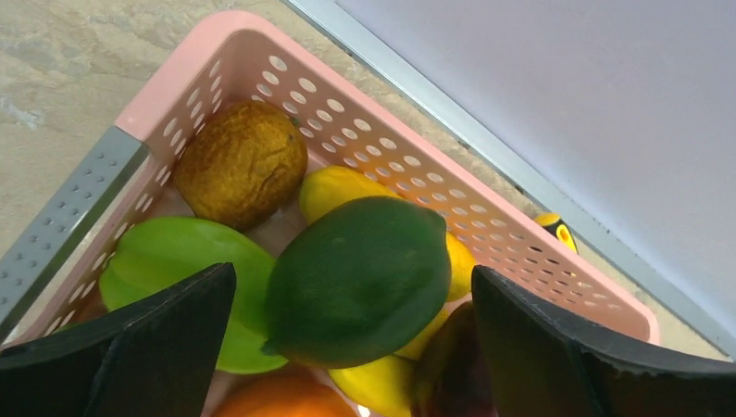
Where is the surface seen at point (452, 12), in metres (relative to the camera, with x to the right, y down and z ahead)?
(0.049, -0.115, 0.232)

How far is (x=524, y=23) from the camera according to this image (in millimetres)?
213

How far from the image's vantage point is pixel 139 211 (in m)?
0.178

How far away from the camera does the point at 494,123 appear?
0.302m

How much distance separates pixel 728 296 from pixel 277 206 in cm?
42.6

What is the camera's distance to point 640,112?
22.8 cm

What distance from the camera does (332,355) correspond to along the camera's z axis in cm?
15.0

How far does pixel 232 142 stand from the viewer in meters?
0.183

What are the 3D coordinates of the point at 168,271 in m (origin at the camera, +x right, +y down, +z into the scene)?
(-0.085, 0.027, 0.169)

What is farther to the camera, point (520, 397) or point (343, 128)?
point (343, 128)

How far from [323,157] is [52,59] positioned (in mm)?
142

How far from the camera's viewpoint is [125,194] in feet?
0.488

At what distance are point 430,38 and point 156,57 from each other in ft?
0.538

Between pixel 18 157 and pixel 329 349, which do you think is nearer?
pixel 329 349

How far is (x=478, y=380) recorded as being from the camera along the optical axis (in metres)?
0.171

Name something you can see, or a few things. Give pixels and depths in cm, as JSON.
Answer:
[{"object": "brown rough fruit", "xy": [243, 163], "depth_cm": 18.3}, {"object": "maroon fruit", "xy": [446, 372], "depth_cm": 18.0}, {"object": "dark green fruit", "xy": [363, 260], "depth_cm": 14.8}, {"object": "light green fruit", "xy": [178, 260], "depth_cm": 17.0}]

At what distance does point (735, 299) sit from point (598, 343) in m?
0.417

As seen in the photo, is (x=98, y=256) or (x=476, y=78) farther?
(x=476, y=78)
